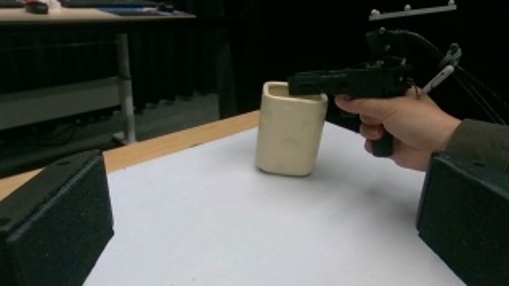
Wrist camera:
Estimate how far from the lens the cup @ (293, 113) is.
About 42.6 cm.

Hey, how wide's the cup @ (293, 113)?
About 7.7 cm.

